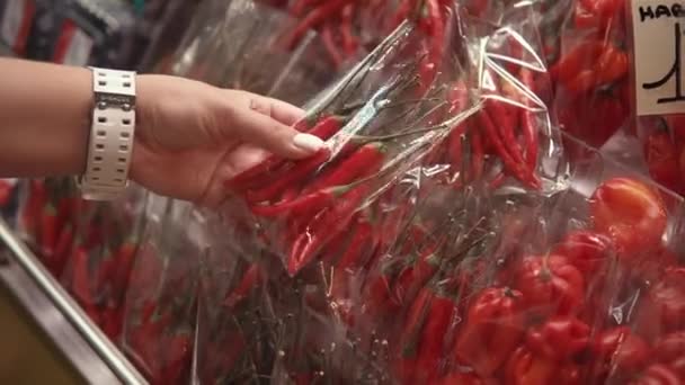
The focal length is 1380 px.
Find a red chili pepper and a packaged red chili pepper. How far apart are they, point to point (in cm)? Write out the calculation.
Red chili pepper: pixel (278, 162), depth ~ 81.8 cm
Packaged red chili pepper: pixel (359, 143), depth ~ 81.2 cm
Gap across the image ~ 4.9 cm
Depth gap = 81.8 - 81.2 = 0.6 cm
Straight-line distance = sqrt(gap across the image**2 + depth gap**2) = sqrt(4.9**2 + 0.6**2) = 4.9 cm
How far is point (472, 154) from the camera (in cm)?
84.7
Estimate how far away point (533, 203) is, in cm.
83.3
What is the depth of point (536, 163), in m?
0.85
